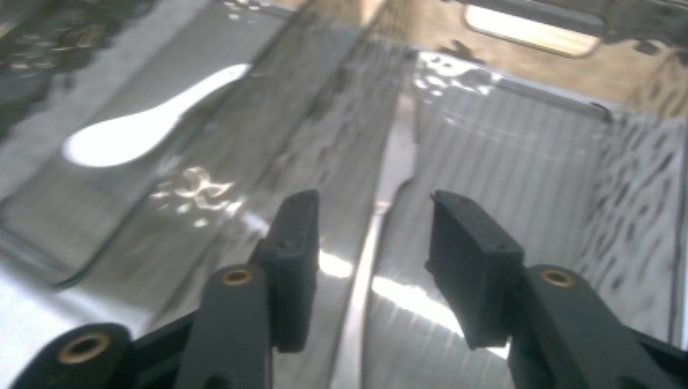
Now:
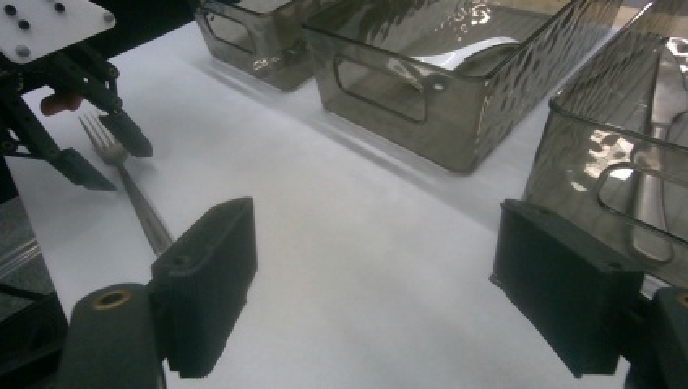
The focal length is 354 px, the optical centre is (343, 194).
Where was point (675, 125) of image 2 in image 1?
[396, 203]
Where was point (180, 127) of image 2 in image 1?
out of view
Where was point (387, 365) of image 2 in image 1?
out of view
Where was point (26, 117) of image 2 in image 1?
moved
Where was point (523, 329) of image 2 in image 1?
out of view
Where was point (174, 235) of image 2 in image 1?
out of view
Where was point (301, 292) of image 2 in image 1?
out of view
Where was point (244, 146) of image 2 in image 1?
out of view
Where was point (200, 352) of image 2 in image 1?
on the gripper
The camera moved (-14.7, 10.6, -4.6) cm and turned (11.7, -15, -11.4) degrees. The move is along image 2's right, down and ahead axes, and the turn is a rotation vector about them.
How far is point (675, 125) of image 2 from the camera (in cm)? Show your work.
Same point in image 1: (396, 203)
Lens distortion: small
With the camera's turn undone = (396, 203) rotated by (-11.7, 15, 11.4) degrees = (489, 302)
Shift in x = 489 - 675 = -186 px
Pixels from centre = 489 - 343 = 146 px
Depth = (focal length * move right - pixels from centre * move ahead) / shift = (354 * (-14.7) - 146 * (-4.6)) / (-186) = (-5203.8 - (-671.6)) / (-186) = -4532.2 / (-186) = 24.4 cm
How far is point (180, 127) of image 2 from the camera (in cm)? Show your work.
Same point in image 1: out of view, so can't triangulate
Estimated depth ~ 33.2 cm
